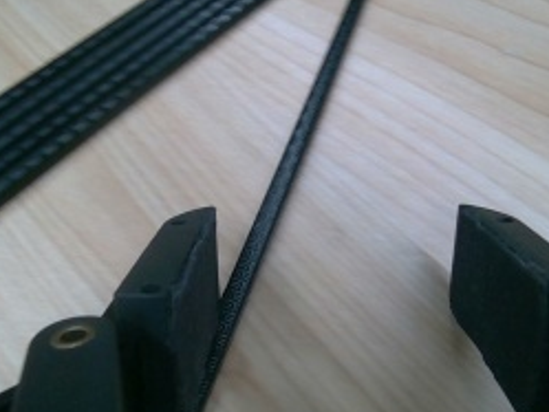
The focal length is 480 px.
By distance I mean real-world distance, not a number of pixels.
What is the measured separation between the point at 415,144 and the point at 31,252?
10.0cm

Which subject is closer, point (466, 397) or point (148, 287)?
point (148, 287)

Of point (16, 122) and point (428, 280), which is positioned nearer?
point (428, 280)

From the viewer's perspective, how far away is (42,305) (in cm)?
11.3

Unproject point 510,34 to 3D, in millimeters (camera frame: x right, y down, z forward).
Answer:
(69, -50, 137)

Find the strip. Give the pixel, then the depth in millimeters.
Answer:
[303,153], 125 millimeters

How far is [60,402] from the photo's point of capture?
0.053 m

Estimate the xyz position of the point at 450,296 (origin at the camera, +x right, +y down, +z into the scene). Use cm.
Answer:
(4.0, 2.0, 10.6)

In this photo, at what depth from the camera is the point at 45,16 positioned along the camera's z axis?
15.3 cm

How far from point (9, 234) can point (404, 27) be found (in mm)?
122

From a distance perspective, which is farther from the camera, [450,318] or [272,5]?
[272,5]

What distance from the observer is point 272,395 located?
0.331ft

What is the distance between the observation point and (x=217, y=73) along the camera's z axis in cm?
13.8

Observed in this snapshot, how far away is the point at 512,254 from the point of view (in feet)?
0.232

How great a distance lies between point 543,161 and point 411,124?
1.36 inches

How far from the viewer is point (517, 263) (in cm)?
7.0

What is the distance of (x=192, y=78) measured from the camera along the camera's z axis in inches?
5.45
